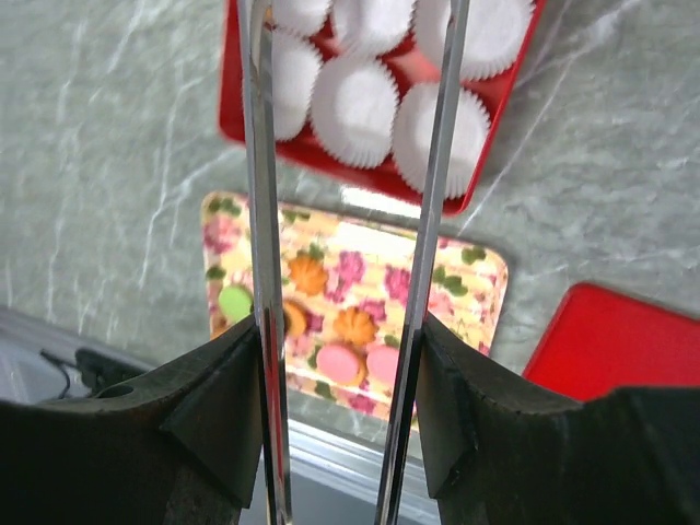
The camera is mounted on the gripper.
Is the strip of image to the left of the green cookie near [234, 298] narrower than the strip to its right? Format: JSON
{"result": "yes"}
Suppose the gripper grabbed at its current spot and missed the green cookie near [234, 298]; from the camera's view, was the green cookie near [234, 298] to the left or right of the miss? Format: JSON
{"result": "left"}
